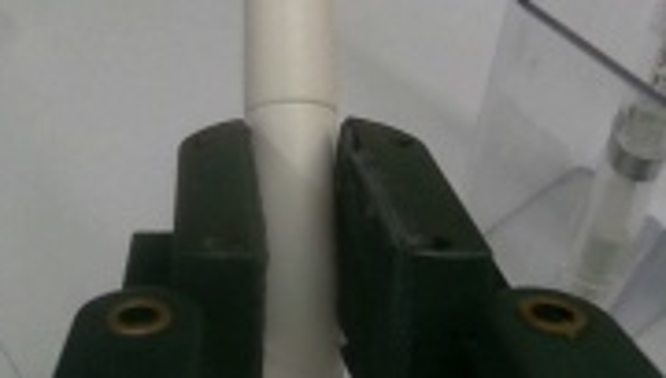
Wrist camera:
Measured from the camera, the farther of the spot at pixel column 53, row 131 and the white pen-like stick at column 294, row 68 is the spot at pixel column 53, row 131.
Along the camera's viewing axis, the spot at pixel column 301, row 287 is nine centimetres out.
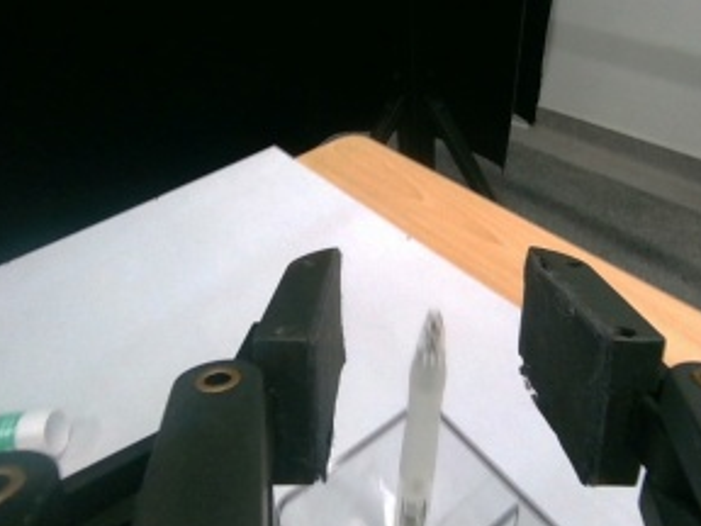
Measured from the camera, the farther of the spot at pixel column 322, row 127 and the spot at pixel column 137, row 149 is the spot at pixel column 322, row 127.
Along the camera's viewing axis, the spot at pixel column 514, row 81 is one hundred twenty-three centimetres out.
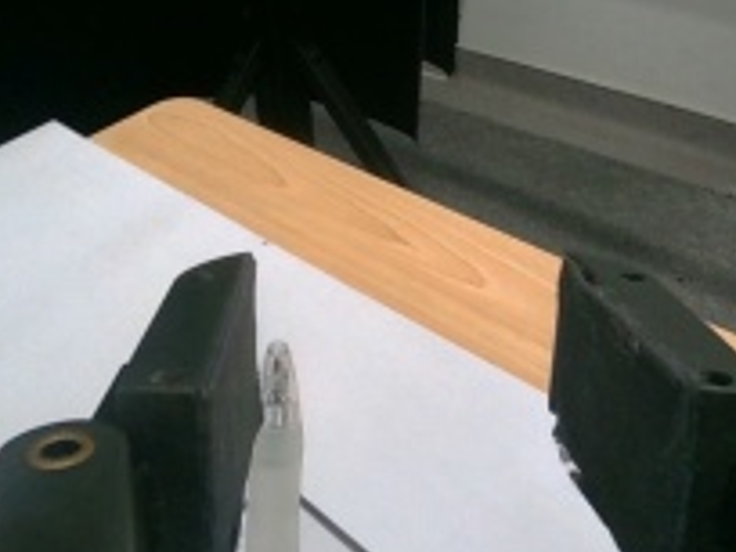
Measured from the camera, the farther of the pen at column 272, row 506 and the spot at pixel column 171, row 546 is the pen at column 272, row 506.
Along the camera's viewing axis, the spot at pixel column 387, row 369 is thirty-two centimetres out.
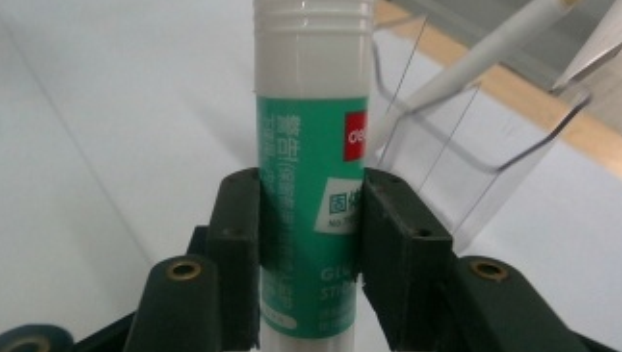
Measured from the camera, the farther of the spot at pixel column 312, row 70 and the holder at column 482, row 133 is the holder at column 482, row 133.
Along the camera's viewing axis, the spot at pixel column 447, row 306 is seven centimetres out.
